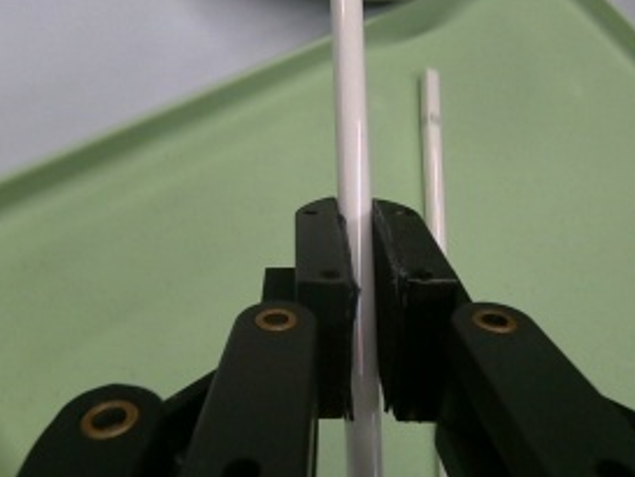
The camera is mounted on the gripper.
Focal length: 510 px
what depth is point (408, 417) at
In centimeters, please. 8
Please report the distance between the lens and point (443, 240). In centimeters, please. 21
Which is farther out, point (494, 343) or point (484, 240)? point (484, 240)
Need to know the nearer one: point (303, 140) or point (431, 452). point (431, 452)
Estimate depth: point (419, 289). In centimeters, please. 8
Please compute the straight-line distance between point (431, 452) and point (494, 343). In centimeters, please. 12
